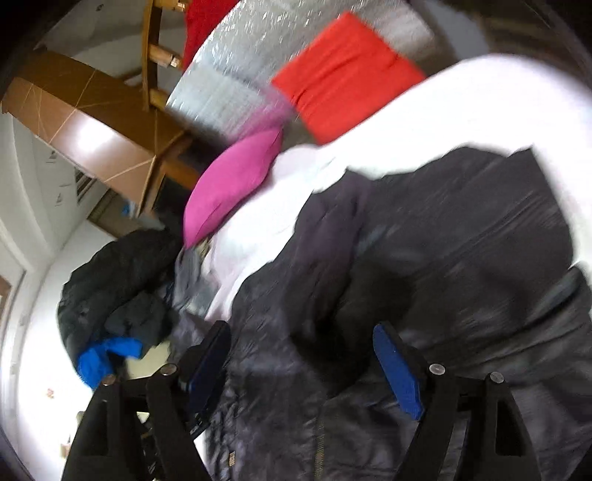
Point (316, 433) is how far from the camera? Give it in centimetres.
17.1 cm

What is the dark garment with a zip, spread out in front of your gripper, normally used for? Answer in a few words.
Wearing to keep warm

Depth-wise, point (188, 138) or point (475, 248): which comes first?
Point (475, 248)

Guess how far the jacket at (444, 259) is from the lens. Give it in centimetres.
16.3 cm

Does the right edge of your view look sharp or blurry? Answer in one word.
Blurry

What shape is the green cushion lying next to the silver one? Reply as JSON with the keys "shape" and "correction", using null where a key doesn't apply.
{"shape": null, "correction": "There is no green cushion next to the silver one; the cushions beside it are red and magenta."}

